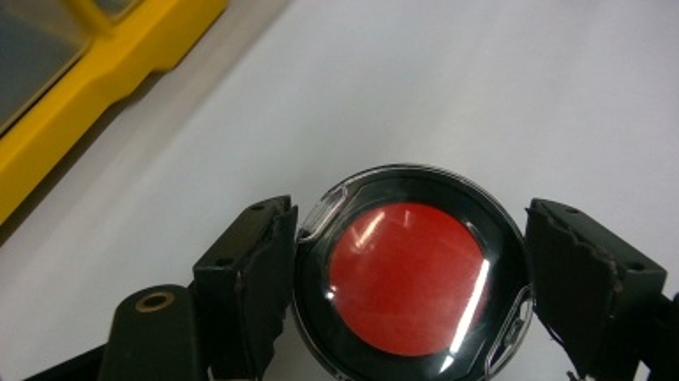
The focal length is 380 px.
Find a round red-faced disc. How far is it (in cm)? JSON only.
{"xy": [410, 286], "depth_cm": 8.4}
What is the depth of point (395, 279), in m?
0.084
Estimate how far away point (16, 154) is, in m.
0.140
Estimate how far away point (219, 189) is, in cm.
16.1
